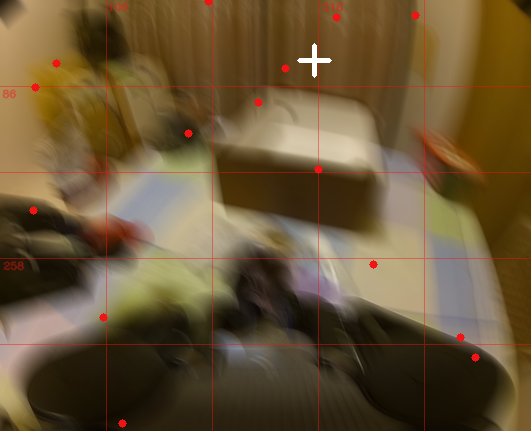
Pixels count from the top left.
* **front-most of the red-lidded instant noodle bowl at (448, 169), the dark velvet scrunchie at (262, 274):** the dark velvet scrunchie
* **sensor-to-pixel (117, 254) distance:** 184 mm
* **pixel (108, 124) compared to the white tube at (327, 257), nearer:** the white tube at (327, 257)
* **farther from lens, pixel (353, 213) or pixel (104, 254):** pixel (353, 213)
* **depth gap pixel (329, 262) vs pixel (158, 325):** 236 mm
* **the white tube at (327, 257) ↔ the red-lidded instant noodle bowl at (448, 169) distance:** 326 mm
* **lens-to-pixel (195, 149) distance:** 536 mm
